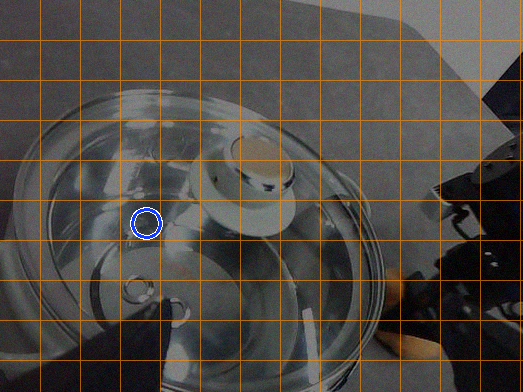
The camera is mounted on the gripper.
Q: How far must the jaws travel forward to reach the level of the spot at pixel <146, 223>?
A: 10.1 inches
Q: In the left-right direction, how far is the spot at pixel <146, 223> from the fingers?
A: 5.1 inches left
